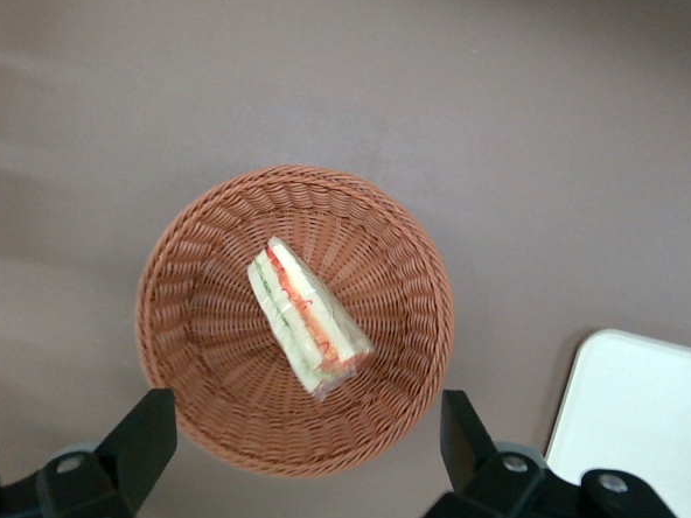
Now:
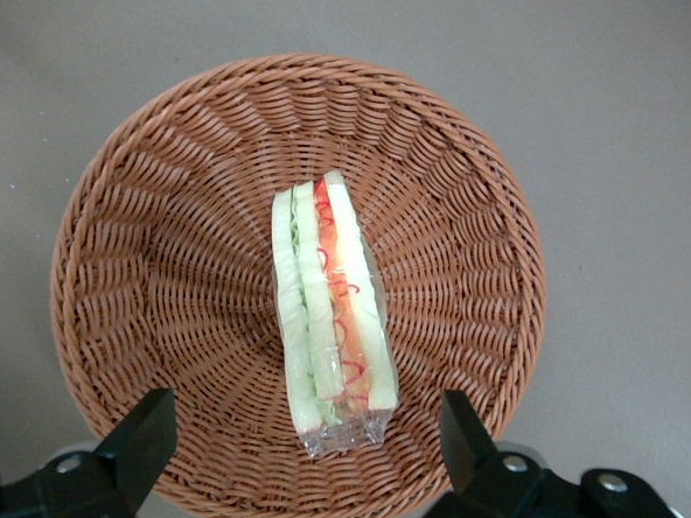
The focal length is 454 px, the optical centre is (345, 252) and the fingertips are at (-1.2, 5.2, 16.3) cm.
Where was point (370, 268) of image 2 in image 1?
[314, 287]
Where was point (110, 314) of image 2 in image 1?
[172, 344]
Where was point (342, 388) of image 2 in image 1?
[322, 358]
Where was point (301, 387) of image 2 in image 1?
[301, 368]
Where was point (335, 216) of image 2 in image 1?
[283, 265]
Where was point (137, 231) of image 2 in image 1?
[184, 286]
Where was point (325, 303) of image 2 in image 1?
[297, 318]
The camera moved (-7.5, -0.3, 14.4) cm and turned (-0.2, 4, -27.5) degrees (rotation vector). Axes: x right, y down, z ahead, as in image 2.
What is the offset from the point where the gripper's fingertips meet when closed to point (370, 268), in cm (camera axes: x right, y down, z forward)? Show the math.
In image 1: (314, 287)
Lens distortion: small
Without the rotation = (314, 287) rotated by (0.2, -4, 27.5) degrees = (271, 260)
Parallax in x = 271 − 370 = -99 px
Pixels from centre = 271 − 345 = -74 px
Depth = (focal length × move right − pixels from centre × move ahead) / parallax = (454 × (-7.5) − (-74) × 14.4) / (-99) = (-3405 − (-1065.6)) / (-99) = -2339.4 / (-99) = 23.6 cm
Right of the camera = (x − centre x) × depth / focal length = (370 − 345) × 23.6 / 454 = 1.3 cm
Down from the camera = (y − centre y) × depth / focal length = (268 − 252) × 23.6 / 454 = 0.8 cm
Offset = (right, down, depth) − fingertips = (1.3, 0.8, 23.6) − (-1.2, 5.2, 16.3) = (2.5, -4.4, 7.3) cm
Would the fingertips close on that exact spot? no
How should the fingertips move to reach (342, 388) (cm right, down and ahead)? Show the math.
In image 1: (322, 358)
Lens distortion: small
Without the rotation = (322, 358) rotated by (0.2, -4, 27.5) degrees = (245, 327)
Parallax in x = 245 − 342 = -97 px
Pixels from centre = 245 − 345 = -100 px
Depth = (focal length × move right − pixels from centre × move ahead) / parallax = (454 × (-7.5) − (-100) × 14.4) / (-97) = (-3405 − (-1440)) / (-97) = -1965 / (-97) = 20.3 cm
Right of the camera = (x − centre x) × depth / focal length = (342 − 345) × 20.3 / 454 = -0.1 cm
Down from the camera = (y − centre y) × depth / focal length = (388 − 252) × 20.3 / 454 = 6.1 cm
Offset = (right, down, depth) − fingertips = (-0.1, 6.1, 20.3) − (-1.2, 5.2, 16.3) = (1.1, 0.9, 4.0) cm
Would the fingertips close on that exact spot? no
